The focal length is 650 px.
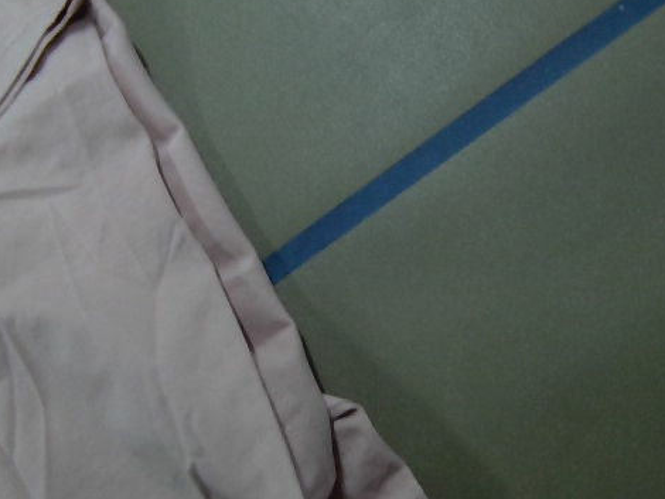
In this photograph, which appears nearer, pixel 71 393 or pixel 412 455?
pixel 412 455

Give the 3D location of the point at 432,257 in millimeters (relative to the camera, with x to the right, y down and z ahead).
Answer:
(32, 3, 209)

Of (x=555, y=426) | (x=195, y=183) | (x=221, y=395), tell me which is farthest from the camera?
(x=195, y=183)

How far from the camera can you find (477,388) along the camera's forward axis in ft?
0.65

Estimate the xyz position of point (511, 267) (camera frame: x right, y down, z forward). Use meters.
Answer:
(0.056, 0.006, 0.201)

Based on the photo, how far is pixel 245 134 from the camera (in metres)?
0.24

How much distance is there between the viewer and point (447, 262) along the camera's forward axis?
0.21 meters

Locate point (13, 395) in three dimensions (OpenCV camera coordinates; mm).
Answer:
(-118, 54, 245)

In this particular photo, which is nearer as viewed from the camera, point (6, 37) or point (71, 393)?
point (71, 393)

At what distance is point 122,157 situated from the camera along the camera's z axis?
25.1 cm

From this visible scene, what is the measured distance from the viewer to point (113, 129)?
25.5 centimetres

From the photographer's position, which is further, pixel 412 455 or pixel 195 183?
pixel 195 183

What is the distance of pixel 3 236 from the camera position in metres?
0.26

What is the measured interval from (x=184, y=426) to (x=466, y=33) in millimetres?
164

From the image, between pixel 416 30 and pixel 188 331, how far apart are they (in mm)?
131

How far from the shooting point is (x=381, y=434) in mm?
202

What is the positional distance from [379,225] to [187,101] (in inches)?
3.64

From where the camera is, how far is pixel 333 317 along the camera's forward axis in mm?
216

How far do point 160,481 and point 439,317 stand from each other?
0.11m

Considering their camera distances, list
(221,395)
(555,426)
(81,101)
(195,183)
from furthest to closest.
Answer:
(81,101) > (195,183) > (221,395) > (555,426)

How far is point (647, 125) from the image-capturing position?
0.652ft

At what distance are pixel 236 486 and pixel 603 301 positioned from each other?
0.13 meters
